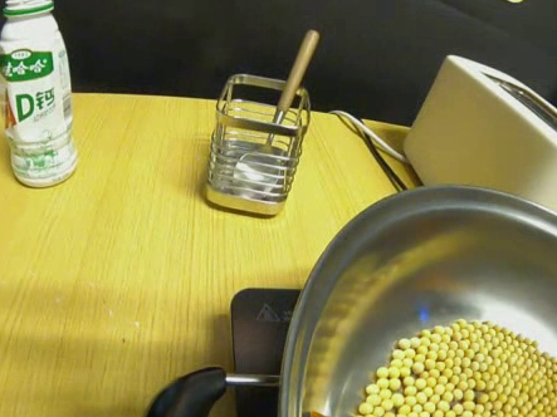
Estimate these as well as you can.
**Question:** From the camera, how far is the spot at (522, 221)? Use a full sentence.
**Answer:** The spot at (522, 221) sits 0.221 meters from the camera.

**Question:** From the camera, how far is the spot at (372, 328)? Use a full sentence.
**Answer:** The spot at (372, 328) sits 0.200 meters from the camera.

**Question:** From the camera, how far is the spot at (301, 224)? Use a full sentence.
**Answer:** The spot at (301, 224) sits 0.369 meters from the camera.

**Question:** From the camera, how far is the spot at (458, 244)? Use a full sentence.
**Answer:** The spot at (458, 244) sits 0.224 meters from the camera.

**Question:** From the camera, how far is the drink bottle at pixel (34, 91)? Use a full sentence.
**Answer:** The drink bottle at pixel (34, 91) sits 0.268 meters from the camera.

